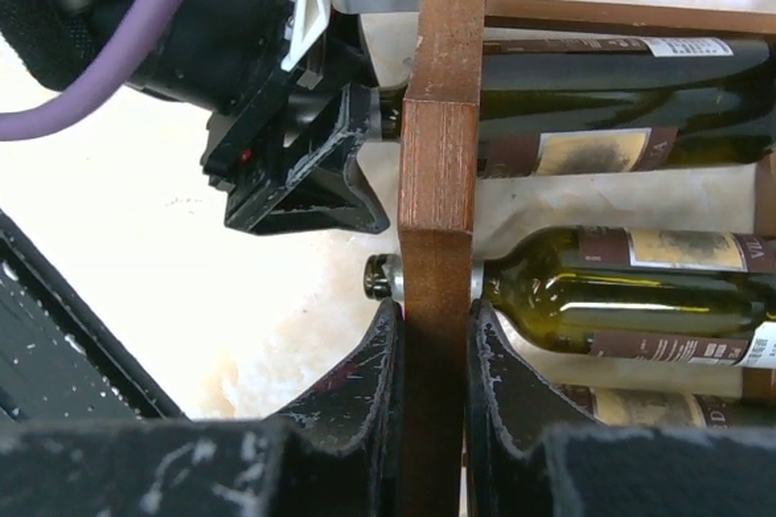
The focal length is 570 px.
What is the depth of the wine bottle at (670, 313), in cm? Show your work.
Real span ≈ 6.9 cm
Endpoints: (668, 360), (675, 231)
Span in the image = √((675 − 668)² + (360 − 231)²) = 129 px
Distance from the camera = focal length × real span / span in the image = 570 × 6.9 / 129 = 30.5 cm
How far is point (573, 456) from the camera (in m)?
0.04
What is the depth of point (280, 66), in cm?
20.1
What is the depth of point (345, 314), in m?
0.38
